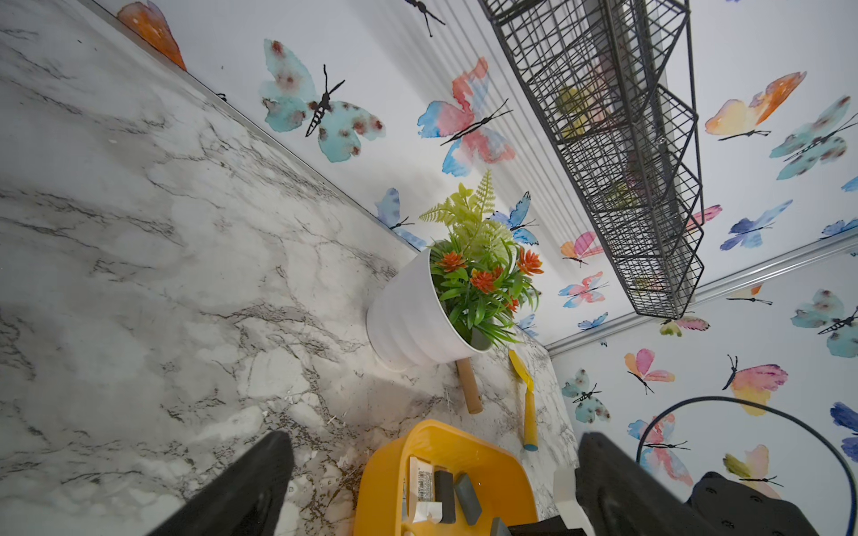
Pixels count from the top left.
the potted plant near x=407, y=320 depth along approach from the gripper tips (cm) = 19.4
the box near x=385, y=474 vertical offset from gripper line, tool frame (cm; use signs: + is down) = +15.4
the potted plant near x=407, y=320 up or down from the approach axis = down
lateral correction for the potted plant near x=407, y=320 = left
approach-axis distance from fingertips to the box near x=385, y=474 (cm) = 8.4
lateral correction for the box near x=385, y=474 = left
